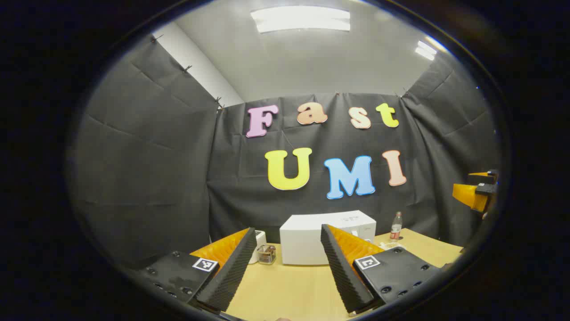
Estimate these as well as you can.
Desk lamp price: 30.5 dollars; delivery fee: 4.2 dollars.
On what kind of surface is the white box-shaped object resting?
A light wooden-looking tabletop
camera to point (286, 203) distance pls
38.1 inches from the camera.
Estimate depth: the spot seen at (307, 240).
The camera is 22.0 inches from the spot seen at (307, 240).
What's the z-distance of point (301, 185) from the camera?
That's 38.8 inches.
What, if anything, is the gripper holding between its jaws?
The gripper is not holding anything.
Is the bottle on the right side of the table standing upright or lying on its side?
Standing upright
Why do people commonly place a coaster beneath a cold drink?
A coaster protects the surface beneath from moisture and water rings.
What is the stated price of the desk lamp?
The desk lamp is priced at 30.5 dollars.
